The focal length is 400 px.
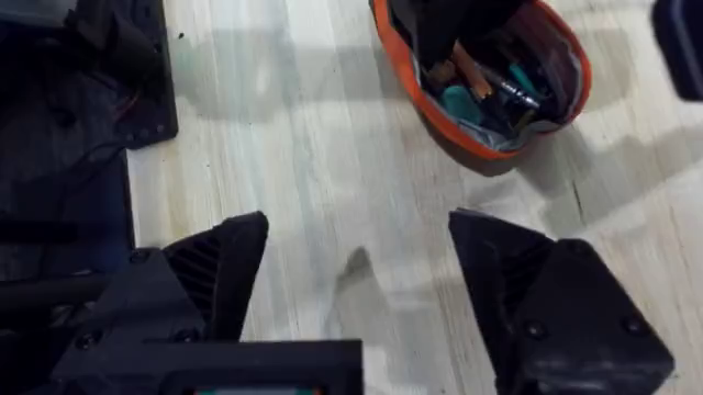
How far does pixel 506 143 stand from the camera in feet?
1.064

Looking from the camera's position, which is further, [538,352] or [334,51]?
[334,51]

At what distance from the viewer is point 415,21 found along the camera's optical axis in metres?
0.219

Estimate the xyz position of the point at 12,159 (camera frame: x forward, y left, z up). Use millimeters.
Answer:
(1640, 1406, 131)

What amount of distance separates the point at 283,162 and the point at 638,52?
340 millimetres

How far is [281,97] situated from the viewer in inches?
16.79

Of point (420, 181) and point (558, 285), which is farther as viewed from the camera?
point (420, 181)

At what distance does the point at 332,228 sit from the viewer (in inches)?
15.54

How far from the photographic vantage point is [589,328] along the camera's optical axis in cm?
10.0

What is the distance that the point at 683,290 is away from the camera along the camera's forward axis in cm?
31.8

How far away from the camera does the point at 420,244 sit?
1.222ft

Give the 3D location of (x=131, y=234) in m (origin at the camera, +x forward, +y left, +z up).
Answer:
(0.451, 0.253, -0.048)

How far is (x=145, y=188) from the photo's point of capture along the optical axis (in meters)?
0.453

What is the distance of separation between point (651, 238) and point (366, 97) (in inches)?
10.94

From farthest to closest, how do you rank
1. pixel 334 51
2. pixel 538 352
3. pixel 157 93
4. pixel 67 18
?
1. pixel 157 93
2. pixel 334 51
3. pixel 67 18
4. pixel 538 352

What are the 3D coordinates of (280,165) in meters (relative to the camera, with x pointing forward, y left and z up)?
(0.417, 0.078, 0.027)

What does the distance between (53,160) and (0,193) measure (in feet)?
0.922

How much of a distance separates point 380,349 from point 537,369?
0.296m

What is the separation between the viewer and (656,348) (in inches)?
3.70

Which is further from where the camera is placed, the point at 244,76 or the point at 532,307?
the point at 244,76

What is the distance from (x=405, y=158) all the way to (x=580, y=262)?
272 millimetres

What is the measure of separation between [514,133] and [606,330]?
10.41 inches

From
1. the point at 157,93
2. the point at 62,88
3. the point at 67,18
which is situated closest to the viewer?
the point at 67,18
